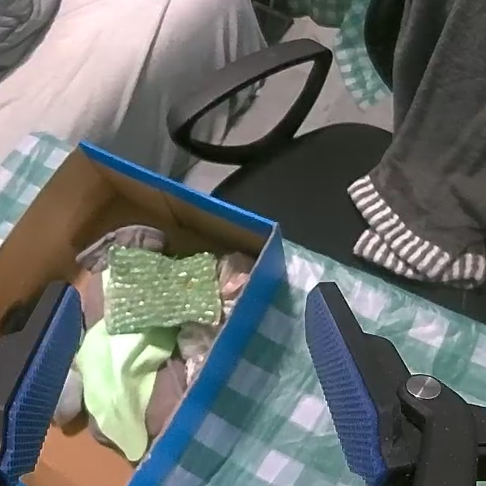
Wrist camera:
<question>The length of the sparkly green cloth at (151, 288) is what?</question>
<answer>10.2 cm</answer>
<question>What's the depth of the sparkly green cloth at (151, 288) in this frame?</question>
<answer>42.0 cm</answer>
